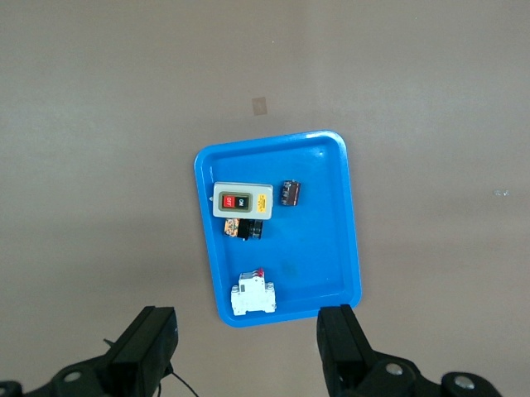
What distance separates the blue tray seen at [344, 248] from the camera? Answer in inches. 23.0 inches.
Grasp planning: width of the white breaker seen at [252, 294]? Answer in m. 0.076 metres.
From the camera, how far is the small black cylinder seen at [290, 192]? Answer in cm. 55.4 centimetres.
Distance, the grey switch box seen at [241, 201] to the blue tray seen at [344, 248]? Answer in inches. 8.2 inches.
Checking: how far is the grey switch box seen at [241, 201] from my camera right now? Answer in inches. 20.8 inches.
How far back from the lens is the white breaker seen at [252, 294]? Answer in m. 0.565 metres.
